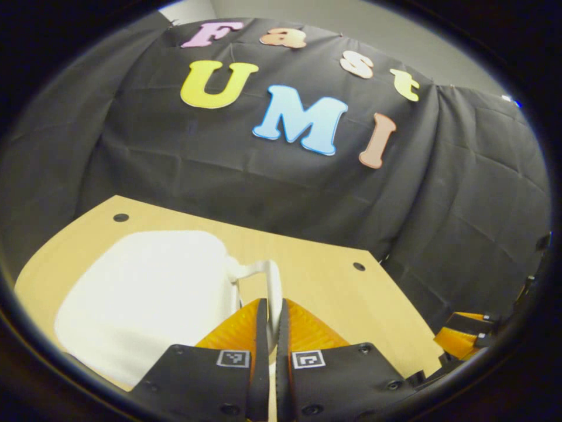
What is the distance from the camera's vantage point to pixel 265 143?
2.790 feet

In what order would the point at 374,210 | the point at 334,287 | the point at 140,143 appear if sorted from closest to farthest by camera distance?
1. the point at 334,287
2. the point at 140,143
3. the point at 374,210

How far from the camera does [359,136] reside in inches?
34.62

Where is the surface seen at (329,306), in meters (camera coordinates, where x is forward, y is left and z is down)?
(0.475, -0.146, 0.320)

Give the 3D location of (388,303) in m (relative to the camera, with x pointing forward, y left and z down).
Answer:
(0.541, -0.411, 0.390)

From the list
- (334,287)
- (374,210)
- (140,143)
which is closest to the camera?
(334,287)

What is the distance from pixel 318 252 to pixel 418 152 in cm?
93.3

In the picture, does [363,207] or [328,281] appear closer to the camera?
[328,281]

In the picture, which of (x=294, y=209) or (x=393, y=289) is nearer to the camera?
(x=393, y=289)

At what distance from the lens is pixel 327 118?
82.0 centimetres

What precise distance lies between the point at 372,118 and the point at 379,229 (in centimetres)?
74.9

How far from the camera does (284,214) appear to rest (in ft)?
3.304

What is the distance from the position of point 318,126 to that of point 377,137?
358 millimetres

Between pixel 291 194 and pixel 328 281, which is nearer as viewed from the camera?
pixel 328 281

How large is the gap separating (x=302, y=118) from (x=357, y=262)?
0.826 m

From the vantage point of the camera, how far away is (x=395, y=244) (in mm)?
1010

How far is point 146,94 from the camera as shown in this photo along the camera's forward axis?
644mm

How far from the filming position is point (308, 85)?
0.747 meters

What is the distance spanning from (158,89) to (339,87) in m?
0.992

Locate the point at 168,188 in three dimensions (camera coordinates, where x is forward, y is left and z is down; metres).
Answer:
(0.879, 0.605, -0.142)

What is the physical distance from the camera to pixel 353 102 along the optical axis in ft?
2.621

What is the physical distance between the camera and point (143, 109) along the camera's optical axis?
681 millimetres

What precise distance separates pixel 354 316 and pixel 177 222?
2.422 feet
